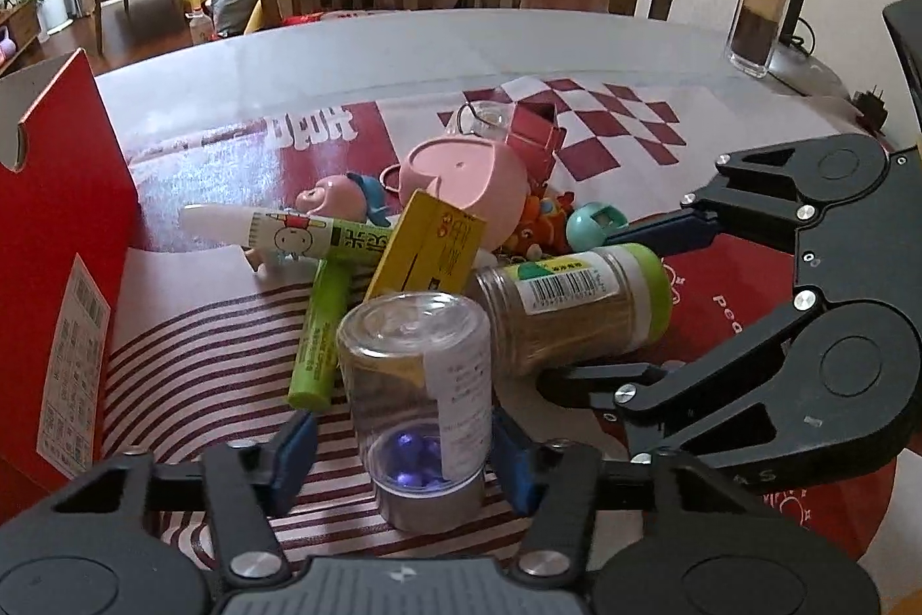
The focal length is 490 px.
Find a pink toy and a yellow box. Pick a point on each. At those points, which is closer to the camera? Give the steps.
Pink toy: pixel (473, 173), depth ≈ 22.5 cm
Yellow box: pixel (430, 253), depth ≈ 16.8 cm
Comparison: 16.8 < 22.5
Answer: yellow box
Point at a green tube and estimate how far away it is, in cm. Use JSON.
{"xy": [316, 351], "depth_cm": 18.2}
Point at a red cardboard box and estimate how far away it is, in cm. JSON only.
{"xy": [10, 194], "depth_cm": 12.9}
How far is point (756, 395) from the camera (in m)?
0.10
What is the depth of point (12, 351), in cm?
12.1
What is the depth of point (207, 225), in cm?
18.6
